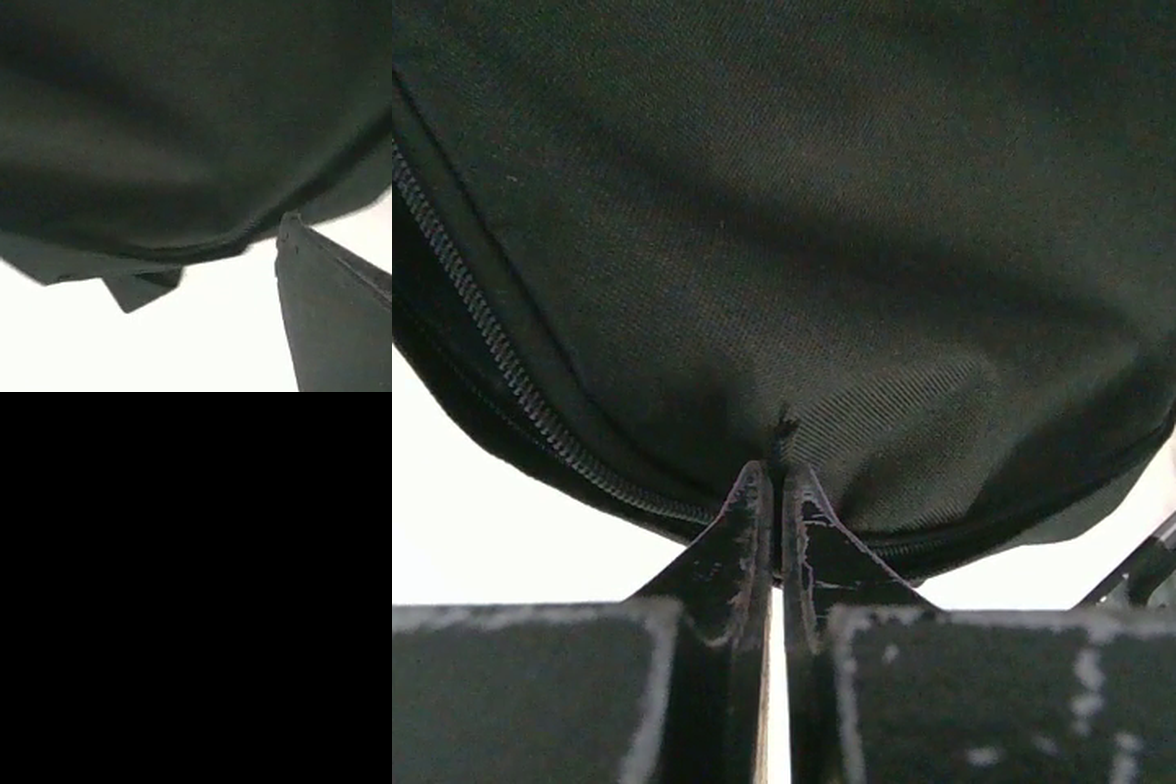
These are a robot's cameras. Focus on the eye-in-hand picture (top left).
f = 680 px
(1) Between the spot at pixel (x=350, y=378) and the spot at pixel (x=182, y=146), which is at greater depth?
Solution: In this photo, of the spot at pixel (x=350, y=378) and the spot at pixel (x=182, y=146), the more distant one is the spot at pixel (x=182, y=146).
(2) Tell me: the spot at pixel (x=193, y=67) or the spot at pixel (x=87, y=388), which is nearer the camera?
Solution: Out of the spot at pixel (x=193, y=67) and the spot at pixel (x=87, y=388), closest to the camera is the spot at pixel (x=193, y=67).
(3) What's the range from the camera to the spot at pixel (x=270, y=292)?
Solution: The image puts the spot at pixel (x=270, y=292) at a depth of 29.5 cm.
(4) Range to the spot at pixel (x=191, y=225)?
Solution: Measured from the camera, the spot at pixel (x=191, y=225) is 22.4 cm away.
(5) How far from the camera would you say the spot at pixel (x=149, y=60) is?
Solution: The depth of the spot at pixel (x=149, y=60) is 22.0 cm.
